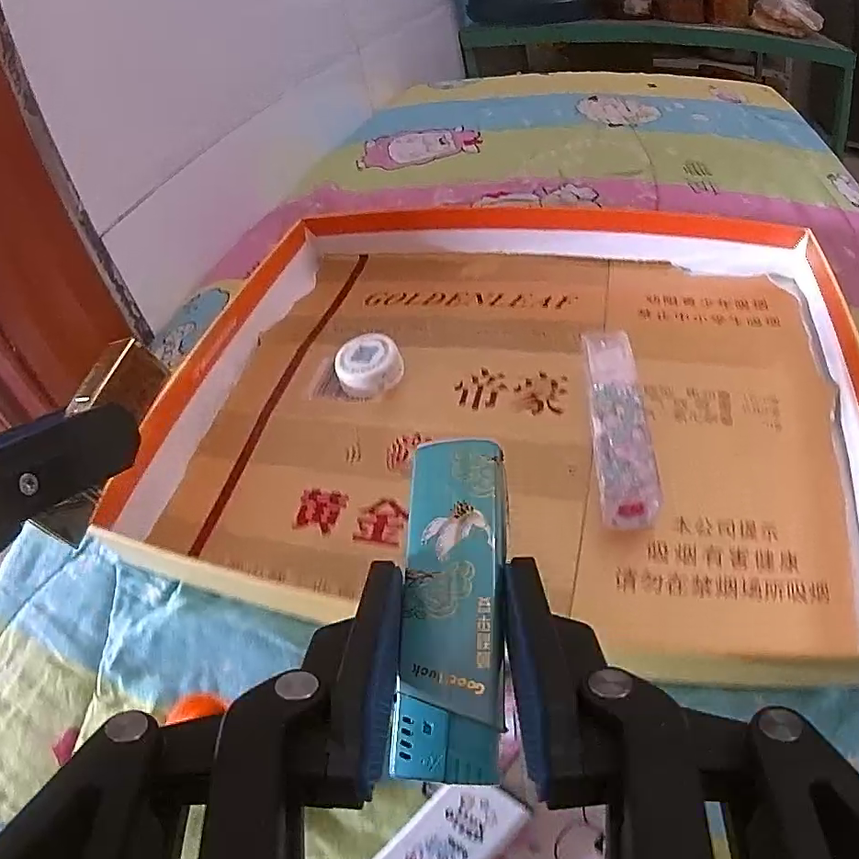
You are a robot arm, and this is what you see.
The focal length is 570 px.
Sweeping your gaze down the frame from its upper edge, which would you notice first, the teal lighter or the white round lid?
The white round lid
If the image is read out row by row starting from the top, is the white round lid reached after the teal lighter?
No
